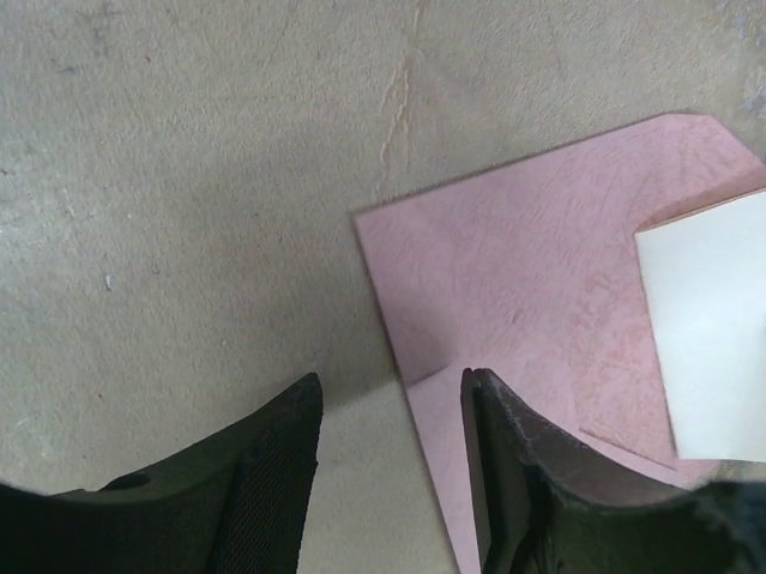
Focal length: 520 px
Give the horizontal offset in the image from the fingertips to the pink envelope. 1.3 inches right
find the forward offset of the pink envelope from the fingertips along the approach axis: 1.4 inches
